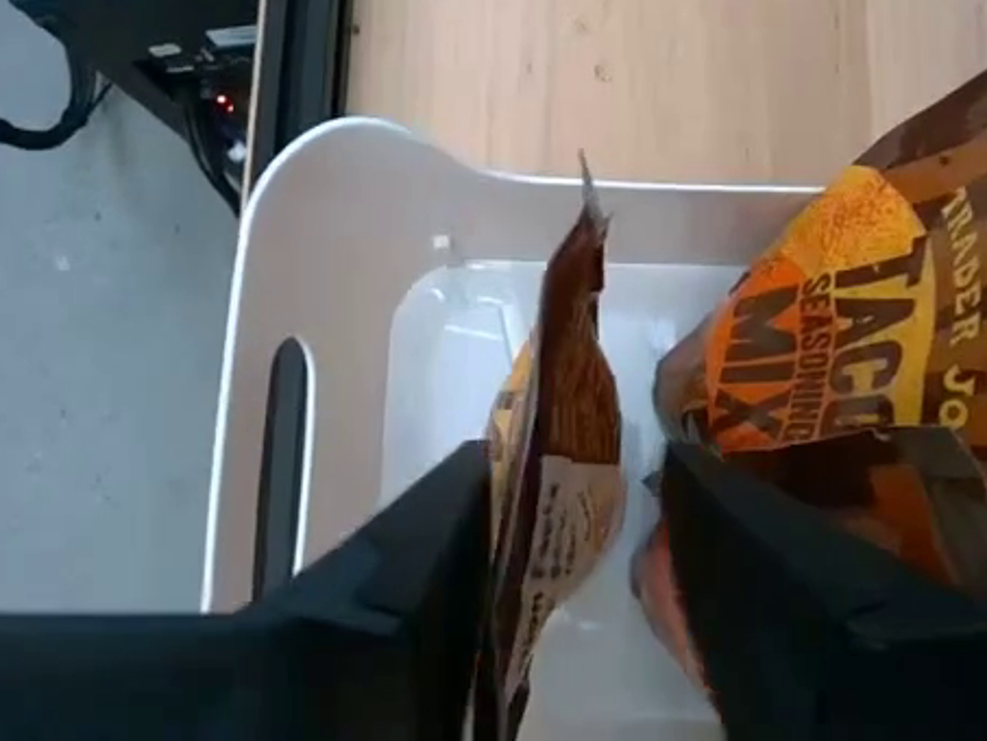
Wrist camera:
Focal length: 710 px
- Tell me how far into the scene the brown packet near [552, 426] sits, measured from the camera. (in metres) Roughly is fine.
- about 0.09 meters
